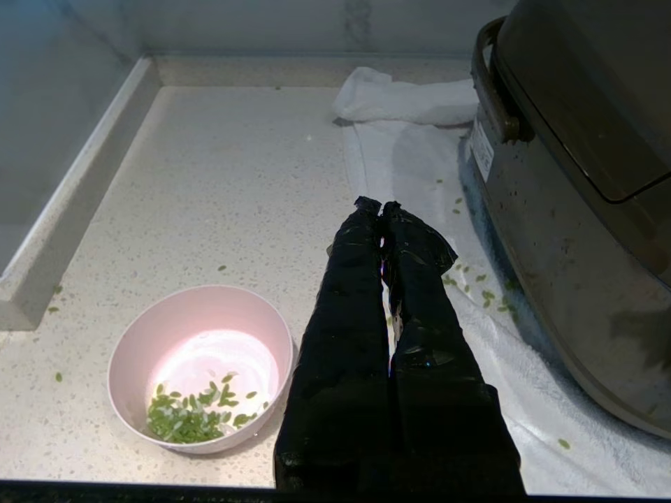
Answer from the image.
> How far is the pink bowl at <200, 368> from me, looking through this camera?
33.5 cm.
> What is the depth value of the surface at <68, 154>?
43.0 cm.
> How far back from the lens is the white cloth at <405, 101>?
56.8 cm.
